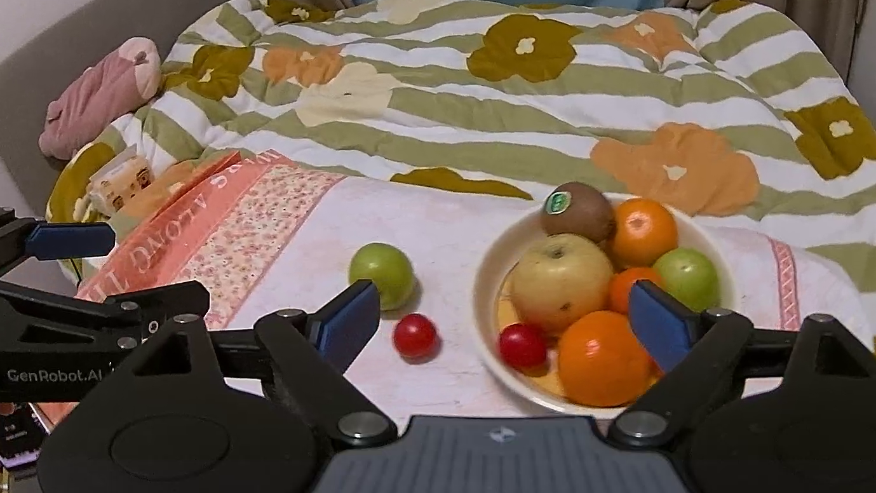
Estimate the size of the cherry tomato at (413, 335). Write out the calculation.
Real size ≈ 3.3 cm
Edge pixels: (400, 319), (429, 354)
Apparent size = √((429 − 400)² + (354 − 319)²) = 45 px
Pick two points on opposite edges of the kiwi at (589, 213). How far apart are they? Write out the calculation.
Real size ≈ 5.7 cm
Edge pixels: (544, 204), (615, 219)
Apparent size = √((615 − 544)² + (219 − 204)²) = 73 px
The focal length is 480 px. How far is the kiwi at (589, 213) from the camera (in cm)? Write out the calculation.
Depth = focal length × real size / apparent size = 480 × 5.7 / 73 = 37.5 cm
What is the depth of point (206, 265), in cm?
41.7
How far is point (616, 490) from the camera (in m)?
0.04
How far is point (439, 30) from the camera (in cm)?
118.4
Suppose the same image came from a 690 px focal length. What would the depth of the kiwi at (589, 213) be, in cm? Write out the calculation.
Depth = focal length × real size / apparent size = 690 × 5.7 / 73 = 53.9 cm
